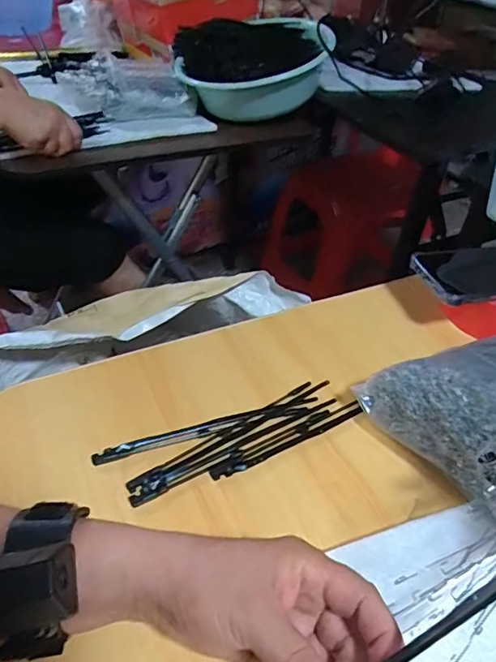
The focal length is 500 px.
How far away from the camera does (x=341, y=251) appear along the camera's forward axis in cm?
146.2

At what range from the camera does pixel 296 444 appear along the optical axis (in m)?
0.404

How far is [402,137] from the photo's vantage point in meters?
1.017

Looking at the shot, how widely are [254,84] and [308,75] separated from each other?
0.351 feet

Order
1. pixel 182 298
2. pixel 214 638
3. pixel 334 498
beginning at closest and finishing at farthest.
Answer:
pixel 214 638 < pixel 334 498 < pixel 182 298

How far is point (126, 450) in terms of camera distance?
1.255ft

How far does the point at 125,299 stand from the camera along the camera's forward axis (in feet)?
2.433

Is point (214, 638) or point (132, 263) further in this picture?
point (132, 263)

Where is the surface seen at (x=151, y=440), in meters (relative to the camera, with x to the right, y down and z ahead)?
(-0.075, 0.086, 0.390)

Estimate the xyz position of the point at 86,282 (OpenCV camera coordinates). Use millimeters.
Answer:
(-393, -117, 1212)

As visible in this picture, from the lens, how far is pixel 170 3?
3.360 ft

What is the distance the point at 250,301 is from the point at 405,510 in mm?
435

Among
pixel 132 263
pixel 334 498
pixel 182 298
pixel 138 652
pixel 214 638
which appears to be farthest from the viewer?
pixel 132 263

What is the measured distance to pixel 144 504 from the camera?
0.353 m

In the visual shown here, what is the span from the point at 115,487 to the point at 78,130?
0.614 m

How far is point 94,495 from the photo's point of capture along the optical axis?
14.05 inches

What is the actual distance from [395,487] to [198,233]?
1.388 metres

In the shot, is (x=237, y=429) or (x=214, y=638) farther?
(x=237, y=429)

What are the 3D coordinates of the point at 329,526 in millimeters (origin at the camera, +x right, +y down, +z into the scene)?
(57, 137, 352)

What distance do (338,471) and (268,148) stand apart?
4.892ft

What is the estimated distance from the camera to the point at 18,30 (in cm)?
132.2

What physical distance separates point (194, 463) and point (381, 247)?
47.31 inches

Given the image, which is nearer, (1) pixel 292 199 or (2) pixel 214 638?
(2) pixel 214 638
